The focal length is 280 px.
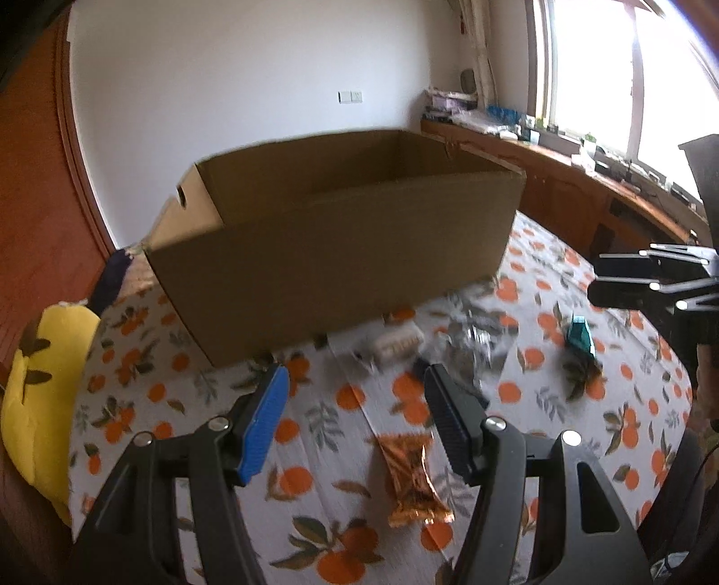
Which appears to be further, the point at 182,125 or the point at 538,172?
the point at 182,125

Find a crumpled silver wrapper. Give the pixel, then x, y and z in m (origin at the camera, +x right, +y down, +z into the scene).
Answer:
[477,356], at (0.090, 0.043, 0.191)

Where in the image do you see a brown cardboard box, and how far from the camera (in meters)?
[342, 252], 0.178 meters

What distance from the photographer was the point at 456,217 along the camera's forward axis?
199mm

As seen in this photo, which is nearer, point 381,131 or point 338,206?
point 338,206

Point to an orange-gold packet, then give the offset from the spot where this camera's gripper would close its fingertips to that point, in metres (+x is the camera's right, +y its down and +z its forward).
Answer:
(411, 479), offset (0.031, 0.068, 0.000)

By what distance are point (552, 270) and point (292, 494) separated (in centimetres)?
36.7

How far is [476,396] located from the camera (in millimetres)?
181

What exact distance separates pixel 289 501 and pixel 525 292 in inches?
11.48

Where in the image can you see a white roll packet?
[398, 344]

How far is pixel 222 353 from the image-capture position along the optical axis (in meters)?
0.195

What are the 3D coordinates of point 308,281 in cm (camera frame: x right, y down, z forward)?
(-3.3, -1.1, 18.3)

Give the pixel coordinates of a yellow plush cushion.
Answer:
(41, 405)

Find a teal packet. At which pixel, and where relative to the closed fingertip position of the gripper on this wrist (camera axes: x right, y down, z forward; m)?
[580,335], offset (0.208, 0.000, 0.063)

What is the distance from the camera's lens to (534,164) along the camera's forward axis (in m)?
1.112

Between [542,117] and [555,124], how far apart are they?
15.2 centimetres

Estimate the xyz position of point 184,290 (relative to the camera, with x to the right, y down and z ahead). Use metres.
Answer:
(-0.107, -0.005, 0.146)

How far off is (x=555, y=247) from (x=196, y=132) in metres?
1.941

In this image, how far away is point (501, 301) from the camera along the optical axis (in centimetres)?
25.5

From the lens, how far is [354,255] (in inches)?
7.25

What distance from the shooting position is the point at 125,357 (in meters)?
0.208

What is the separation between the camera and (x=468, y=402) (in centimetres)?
8.4

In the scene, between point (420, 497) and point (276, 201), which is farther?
point (276, 201)
